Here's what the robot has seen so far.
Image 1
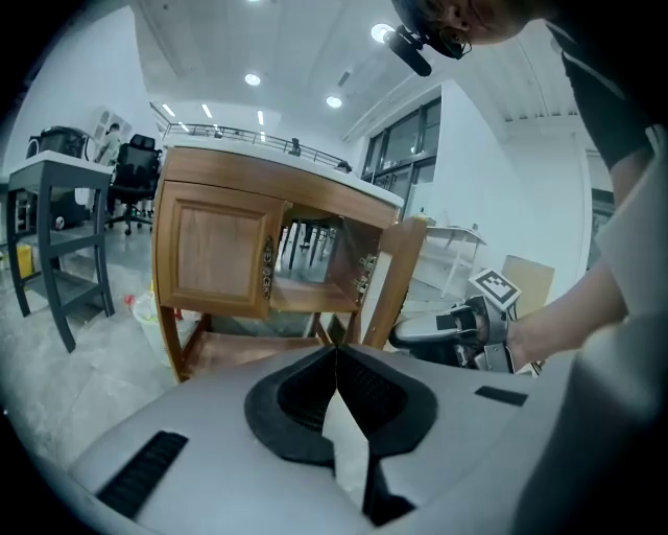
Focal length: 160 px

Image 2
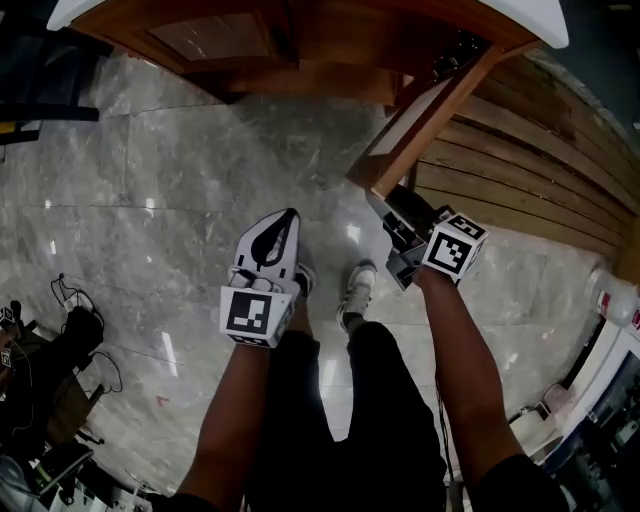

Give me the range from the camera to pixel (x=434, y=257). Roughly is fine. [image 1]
2.1 meters from the camera.
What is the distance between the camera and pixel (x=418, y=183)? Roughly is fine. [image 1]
Approximately 3.3 meters.
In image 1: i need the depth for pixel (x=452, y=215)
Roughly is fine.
About 2.2 meters from the camera.
